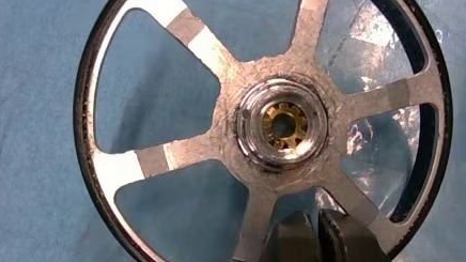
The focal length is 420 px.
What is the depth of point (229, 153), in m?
0.10
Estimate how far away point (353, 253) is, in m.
0.07
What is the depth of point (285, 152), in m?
0.10
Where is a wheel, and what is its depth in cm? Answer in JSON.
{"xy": [281, 120], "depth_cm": 9.7}
